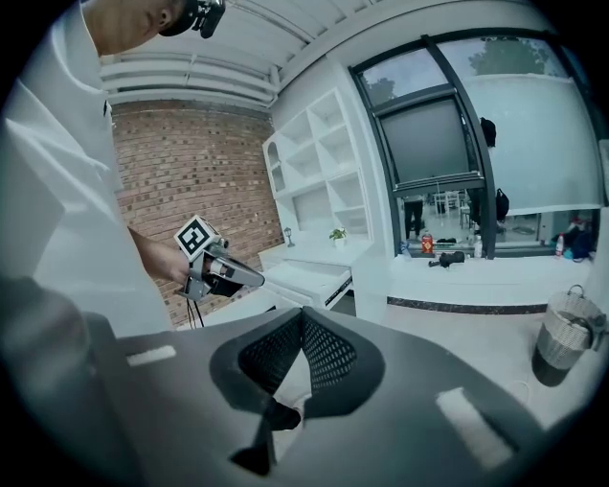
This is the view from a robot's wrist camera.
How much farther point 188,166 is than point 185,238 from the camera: 30.7 inches.
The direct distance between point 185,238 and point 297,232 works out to 60.8 inches.
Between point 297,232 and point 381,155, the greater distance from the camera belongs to point 297,232.
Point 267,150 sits 53.8 inches from the camera.
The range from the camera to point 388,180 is 46.8 inches.
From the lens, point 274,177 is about 57.5 inches away.
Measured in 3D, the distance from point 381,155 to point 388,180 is 9.7 inches.
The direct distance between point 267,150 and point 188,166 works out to 32.1 inches.
